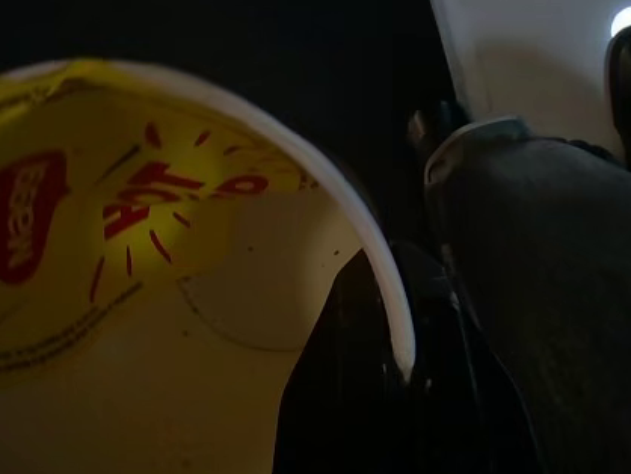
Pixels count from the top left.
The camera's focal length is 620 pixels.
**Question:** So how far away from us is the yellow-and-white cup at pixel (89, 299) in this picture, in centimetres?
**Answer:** 12.3 centimetres

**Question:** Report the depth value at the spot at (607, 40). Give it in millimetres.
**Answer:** 563 millimetres

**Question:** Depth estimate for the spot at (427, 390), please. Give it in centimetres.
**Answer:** 6.9 centimetres

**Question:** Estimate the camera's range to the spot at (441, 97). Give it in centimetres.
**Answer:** 58.6 centimetres

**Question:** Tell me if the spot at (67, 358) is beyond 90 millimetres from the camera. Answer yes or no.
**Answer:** yes

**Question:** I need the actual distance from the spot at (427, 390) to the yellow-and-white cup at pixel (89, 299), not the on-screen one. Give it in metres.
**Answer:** 0.078 metres

